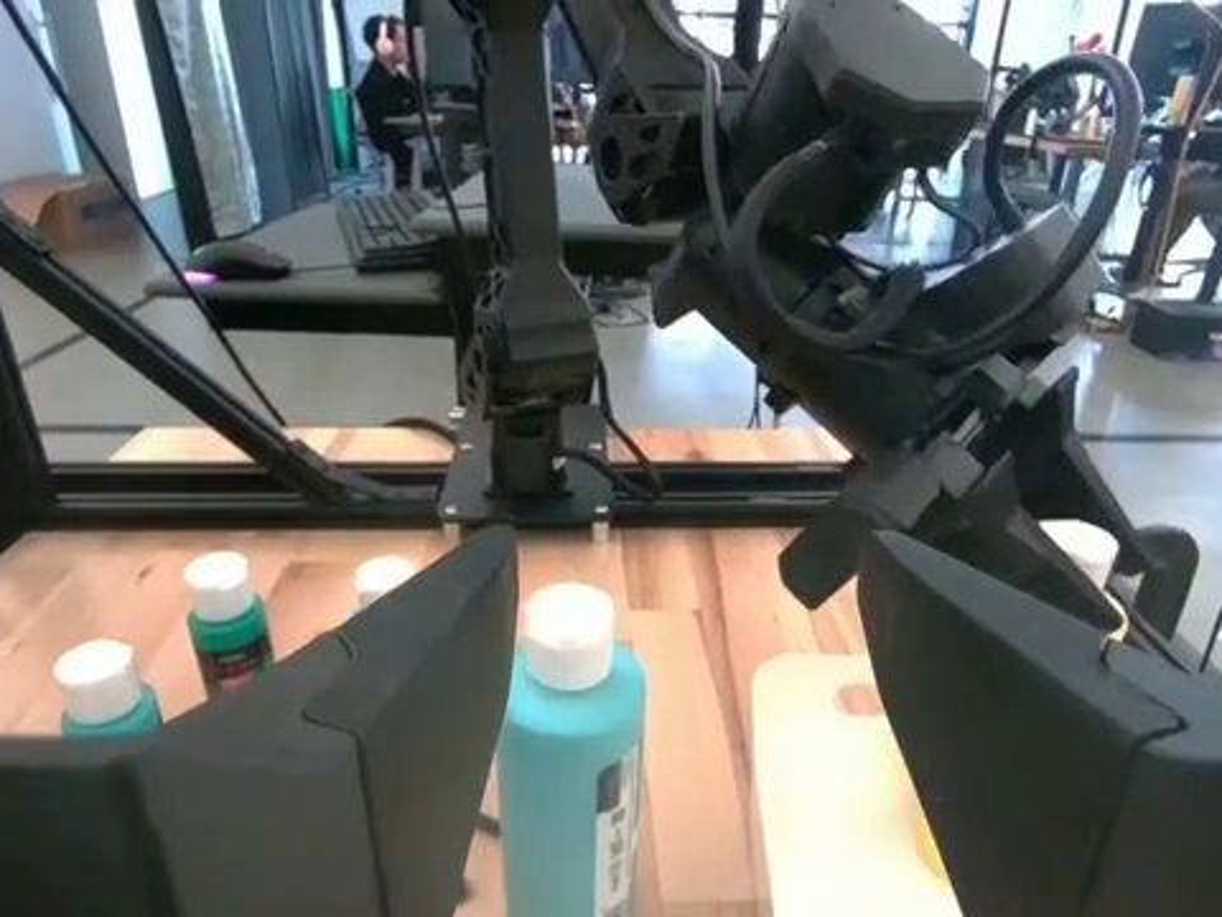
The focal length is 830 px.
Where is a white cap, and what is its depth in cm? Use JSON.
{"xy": [571, 607], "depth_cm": 25.3}
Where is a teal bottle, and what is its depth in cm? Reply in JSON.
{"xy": [227, 622], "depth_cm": 37.8}
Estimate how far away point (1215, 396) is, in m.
3.338
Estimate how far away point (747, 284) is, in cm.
29.9
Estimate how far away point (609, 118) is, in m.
0.346
